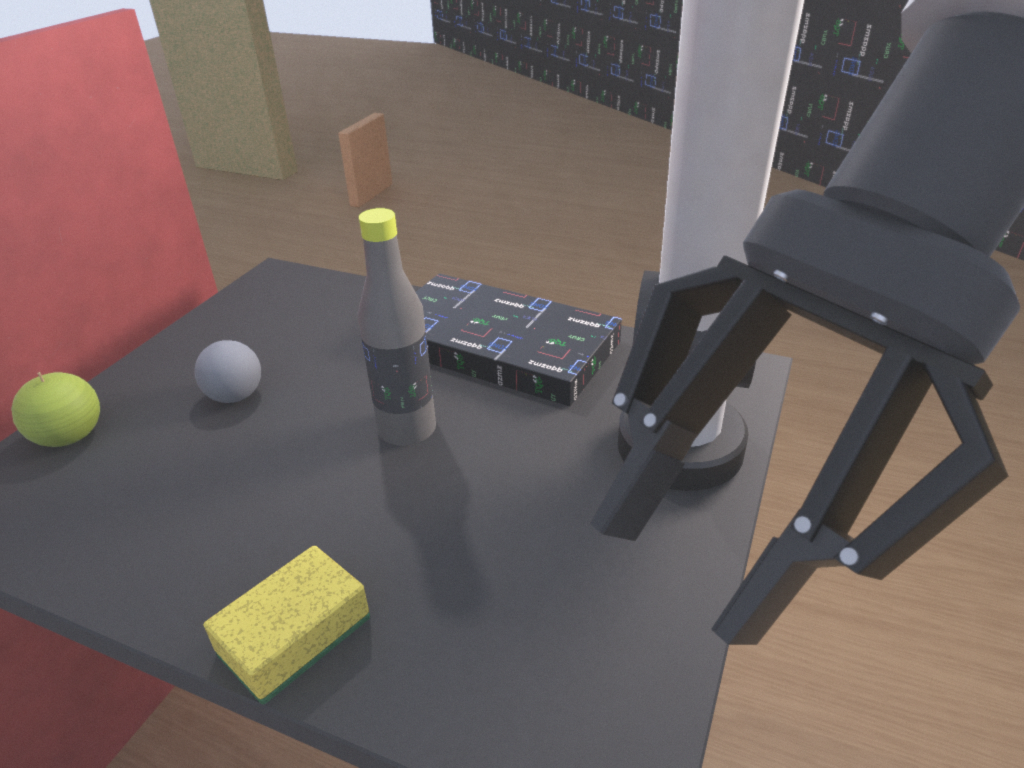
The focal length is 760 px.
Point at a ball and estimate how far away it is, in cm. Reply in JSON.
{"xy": [227, 371], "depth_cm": 77.5}
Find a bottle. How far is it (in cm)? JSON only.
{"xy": [394, 337], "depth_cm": 67.8}
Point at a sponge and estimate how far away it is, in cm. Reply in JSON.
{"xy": [288, 622], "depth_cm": 54.1}
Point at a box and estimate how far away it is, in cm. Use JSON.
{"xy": [515, 338], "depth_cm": 84.3}
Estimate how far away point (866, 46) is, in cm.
265.4
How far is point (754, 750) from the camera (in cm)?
119.0
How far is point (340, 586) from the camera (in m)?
0.56
